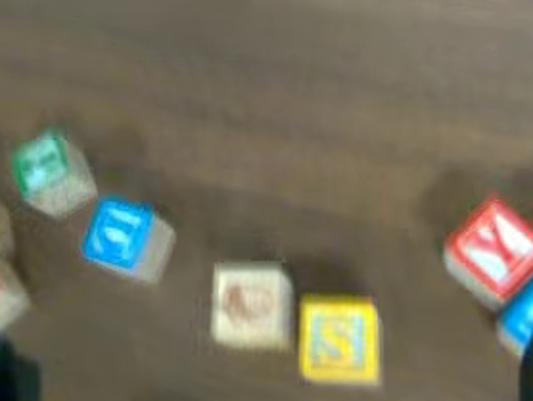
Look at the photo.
<question>How wide must the gripper open to fit around the blue-bordered cube at <129, 240>?</question>
<answer>Roughly 4.2cm</answer>
<question>For my depth test, please say which of the red-lettered cube at <495, 252> and the blue-bordered cube at <129, 240> is the farther object.</question>
<answer>The blue-bordered cube</answer>
<question>Looking at this photo, what's the depth of the blue-edged block at <512, 329>?</question>
<answer>Roughly 24.5cm</answer>
